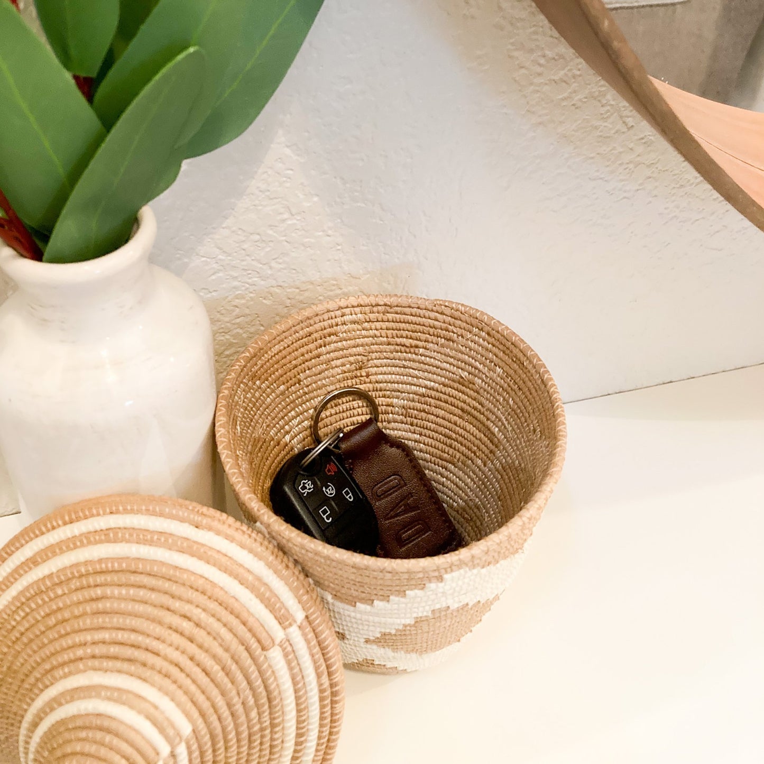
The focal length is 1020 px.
The distance from the camera to the car key fob at (324, 501) is 43 cm.
Of the spot at pixel (609, 349) and the silver key ring at (334, 397), the one nearer the lens is the silver key ring at (334, 397).
Between the spot at pixel (554, 160) and the spot at pixel (722, 373), the lens is nearest to the spot at pixel (554, 160).
Measured point to point, the spot at pixel (722, 373) and the car key fob at (324, 501) are 28 cm apart.
The image puts the spot at pixel (418, 350) at a depth of 46 cm.
The real-world distance between the spot at pixel (554, 160) and the silver key ring at (334, 397) is approximately 14 cm.
